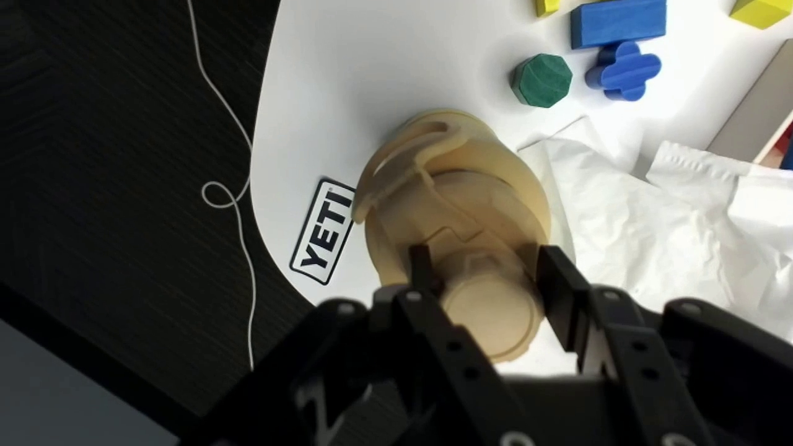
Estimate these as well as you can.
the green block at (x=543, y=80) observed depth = 344 mm.
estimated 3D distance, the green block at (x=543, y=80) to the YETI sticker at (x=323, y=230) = 236 mm.
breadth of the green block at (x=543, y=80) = 42 mm.
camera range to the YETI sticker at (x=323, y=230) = 441 mm.
